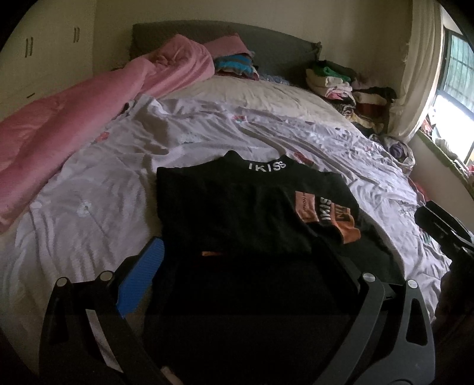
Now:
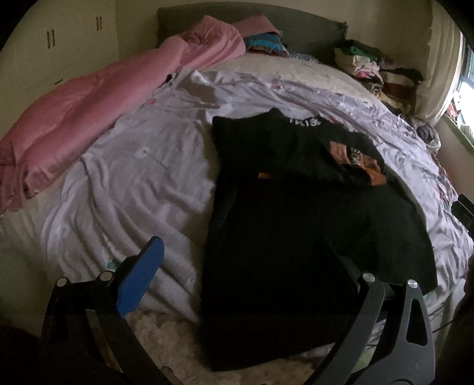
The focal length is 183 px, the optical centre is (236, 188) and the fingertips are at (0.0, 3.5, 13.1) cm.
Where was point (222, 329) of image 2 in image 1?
out of view
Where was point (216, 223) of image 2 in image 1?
[154, 311]
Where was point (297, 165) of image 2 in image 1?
[253, 236]
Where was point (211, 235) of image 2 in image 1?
[149, 324]
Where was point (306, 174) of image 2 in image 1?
[263, 249]
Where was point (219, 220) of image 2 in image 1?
[158, 307]
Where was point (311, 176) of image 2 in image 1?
[269, 251]
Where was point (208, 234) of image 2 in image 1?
[145, 323]
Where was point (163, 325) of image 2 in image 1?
out of view
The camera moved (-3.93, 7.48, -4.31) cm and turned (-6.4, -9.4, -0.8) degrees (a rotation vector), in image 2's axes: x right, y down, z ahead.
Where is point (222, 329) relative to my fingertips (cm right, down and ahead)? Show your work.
Match in image 1: out of view, so can't triangulate
Estimated depth ≈ 14.3 cm
Right of the camera ≈ -1.4 cm
Down from the camera ≈ 14.2 cm
Offset = (right, down, depth) - fingertips = (-1.4, 14.2, 14.3) - (0.0, 3.5, 13.1) = (-1.4, 10.7, 1.2) cm
Would closing now pinch that exact spot? no
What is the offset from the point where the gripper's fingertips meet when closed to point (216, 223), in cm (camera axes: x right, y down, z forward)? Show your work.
Match in image 1: (154, 311)
Lens distortion: too large to triangulate
Estimated depth ≈ 19.9 cm
Right of the camera = (x - centre x) × depth / focal length = (216 - 236) × 19.9 / 183 = -2.2 cm
Down from the camera = (y - centre y) × depth / focal length = (223 - 188) × 19.9 / 183 = 3.8 cm
Offset = (right, down, depth) - fingertips = (-2.2, 3.8, 19.9) - (0.0, 3.5, 13.1) = (-2.2, 0.3, 6.8) cm
Would closing now pinch that exact spot? no
